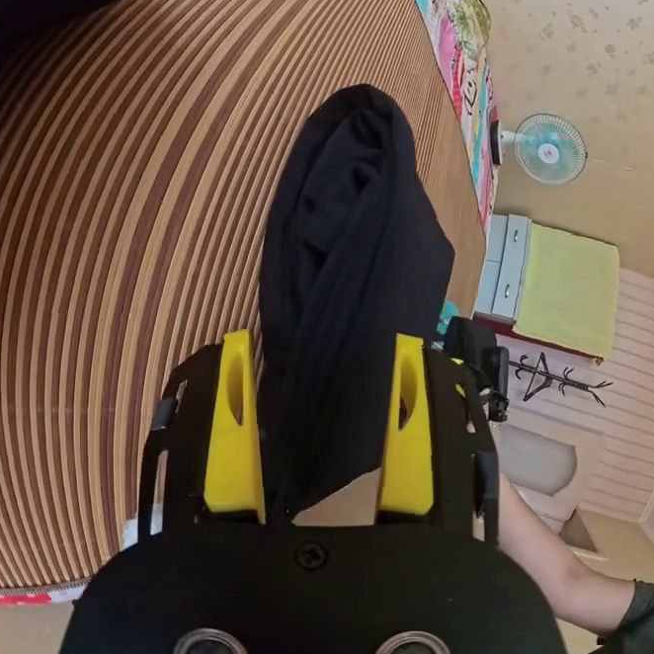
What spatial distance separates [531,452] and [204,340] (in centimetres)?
281.0

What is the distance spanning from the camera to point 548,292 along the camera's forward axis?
73.09 inches

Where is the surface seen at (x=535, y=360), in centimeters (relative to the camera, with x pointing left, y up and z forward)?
(-180.3, -26.6, 199.5)

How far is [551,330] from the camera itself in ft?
5.99

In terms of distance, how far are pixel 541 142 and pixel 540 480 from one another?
101.18 inches

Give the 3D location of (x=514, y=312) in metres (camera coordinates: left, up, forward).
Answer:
(-1.466, 0.125, 1.897)

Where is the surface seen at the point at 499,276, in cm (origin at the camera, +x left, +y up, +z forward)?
(-138.9, 42.1, 198.3)

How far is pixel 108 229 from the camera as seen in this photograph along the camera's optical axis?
0.12 meters

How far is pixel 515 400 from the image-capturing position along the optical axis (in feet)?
6.77

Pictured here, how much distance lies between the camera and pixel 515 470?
1966 millimetres

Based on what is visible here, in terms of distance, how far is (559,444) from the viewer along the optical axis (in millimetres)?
1803

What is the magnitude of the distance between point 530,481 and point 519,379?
3.134 ft

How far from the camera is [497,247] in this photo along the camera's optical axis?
2018mm

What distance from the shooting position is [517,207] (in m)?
1.94

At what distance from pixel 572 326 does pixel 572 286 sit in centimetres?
33.6

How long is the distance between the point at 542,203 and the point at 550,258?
472 millimetres

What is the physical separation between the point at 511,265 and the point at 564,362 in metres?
0.99

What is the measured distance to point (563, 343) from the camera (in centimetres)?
177.0
